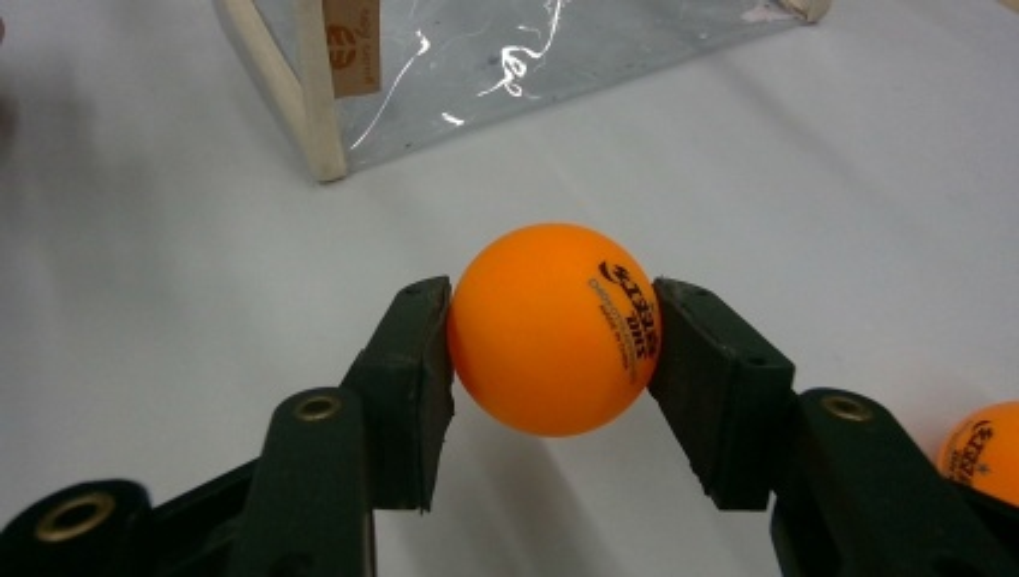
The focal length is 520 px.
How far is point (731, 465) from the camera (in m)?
0.070
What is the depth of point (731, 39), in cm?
24.3
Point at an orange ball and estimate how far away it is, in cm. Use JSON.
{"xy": [553, 320], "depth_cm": 7.0}
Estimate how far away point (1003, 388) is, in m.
0.156
